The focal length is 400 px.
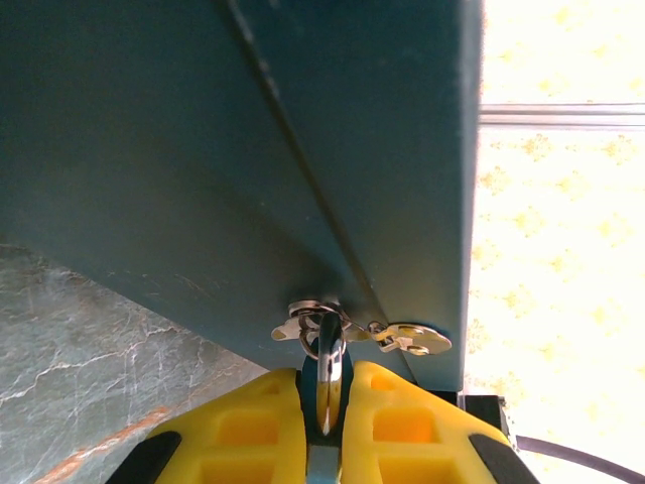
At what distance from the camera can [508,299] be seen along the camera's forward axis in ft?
2.14

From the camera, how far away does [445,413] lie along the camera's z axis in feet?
0.23

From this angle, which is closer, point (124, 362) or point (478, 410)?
point (124, 362)

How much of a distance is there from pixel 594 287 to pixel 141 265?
0.71m

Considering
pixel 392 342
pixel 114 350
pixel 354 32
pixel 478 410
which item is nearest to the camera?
pixel 354 32

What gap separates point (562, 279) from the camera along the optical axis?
0.64 metres

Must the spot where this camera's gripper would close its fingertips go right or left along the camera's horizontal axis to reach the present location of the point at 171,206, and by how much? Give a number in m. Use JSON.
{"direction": "left", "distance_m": 0.027}

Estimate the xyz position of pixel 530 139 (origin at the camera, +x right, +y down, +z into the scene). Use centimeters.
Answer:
(39.1, -18.9, 72.1)

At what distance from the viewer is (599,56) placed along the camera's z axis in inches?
22.97

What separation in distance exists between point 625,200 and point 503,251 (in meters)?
0.20

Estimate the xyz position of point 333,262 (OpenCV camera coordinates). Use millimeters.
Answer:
(3, 4, 74)

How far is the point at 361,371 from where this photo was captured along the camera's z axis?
86 mm

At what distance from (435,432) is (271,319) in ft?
0.18

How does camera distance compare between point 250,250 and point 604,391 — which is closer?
point 250,250

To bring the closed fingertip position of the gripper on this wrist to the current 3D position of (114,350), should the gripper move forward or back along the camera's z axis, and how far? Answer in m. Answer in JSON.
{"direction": "forward", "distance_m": 0.028}

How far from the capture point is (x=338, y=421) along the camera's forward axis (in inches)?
2.98

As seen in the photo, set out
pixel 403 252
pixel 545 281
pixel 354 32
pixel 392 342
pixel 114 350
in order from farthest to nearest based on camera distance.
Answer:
pixel 545 281 > pixel 114 350 > pixel 392 342 > pixel 403 252 > pixel 354 32

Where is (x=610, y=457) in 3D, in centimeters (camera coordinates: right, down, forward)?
(40.4, 29.6, 54.3)

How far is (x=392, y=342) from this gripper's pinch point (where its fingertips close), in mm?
20

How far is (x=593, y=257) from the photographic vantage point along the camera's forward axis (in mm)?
630

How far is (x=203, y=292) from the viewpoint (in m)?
0.10

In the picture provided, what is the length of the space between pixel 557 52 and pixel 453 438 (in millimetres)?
709

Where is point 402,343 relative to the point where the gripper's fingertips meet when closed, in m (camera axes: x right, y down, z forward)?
(0.019, -0.011, 0.002)

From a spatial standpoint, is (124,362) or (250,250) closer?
(250,250)

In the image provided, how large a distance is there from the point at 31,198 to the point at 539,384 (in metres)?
0.69

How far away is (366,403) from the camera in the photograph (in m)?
0.07

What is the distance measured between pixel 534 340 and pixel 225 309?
64.4 centimetres
